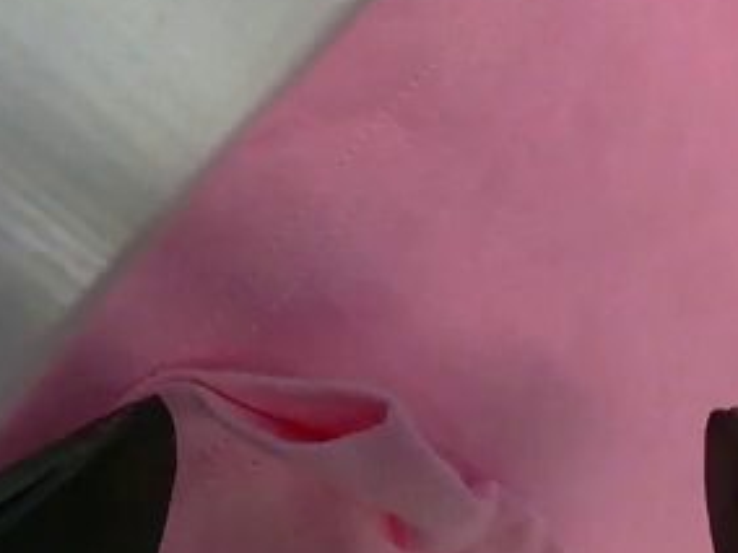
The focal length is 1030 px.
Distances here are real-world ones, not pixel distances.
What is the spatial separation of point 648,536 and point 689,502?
0.012 metres

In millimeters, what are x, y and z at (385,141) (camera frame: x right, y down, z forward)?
(3, -22, 170)

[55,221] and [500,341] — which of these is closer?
[55,221]

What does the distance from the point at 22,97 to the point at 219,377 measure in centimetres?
5.0

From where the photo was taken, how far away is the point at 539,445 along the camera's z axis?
7.42 inches

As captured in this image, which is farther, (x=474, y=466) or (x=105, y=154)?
(x=474, y=466)

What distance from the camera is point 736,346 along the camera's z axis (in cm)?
20.6

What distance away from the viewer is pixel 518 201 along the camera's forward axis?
0.181 metres

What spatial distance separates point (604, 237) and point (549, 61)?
3.4 cm

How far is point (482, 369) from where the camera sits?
0.597 ft

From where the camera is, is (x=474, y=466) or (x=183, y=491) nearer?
(x=183, y=491)

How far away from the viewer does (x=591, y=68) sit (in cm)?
18.5

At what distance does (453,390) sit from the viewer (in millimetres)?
180

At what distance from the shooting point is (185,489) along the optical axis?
0.533 ft

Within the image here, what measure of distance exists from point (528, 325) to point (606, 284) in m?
0.019

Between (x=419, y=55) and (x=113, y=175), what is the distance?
0.175ft

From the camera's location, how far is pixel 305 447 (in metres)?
0.168

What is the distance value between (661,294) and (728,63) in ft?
0.157

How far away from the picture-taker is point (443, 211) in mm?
176

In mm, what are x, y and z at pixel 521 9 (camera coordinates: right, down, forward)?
(27, -47, 178)

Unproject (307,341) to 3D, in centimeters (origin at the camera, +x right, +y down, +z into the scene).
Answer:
(-1.0, 1.1, 16.8)
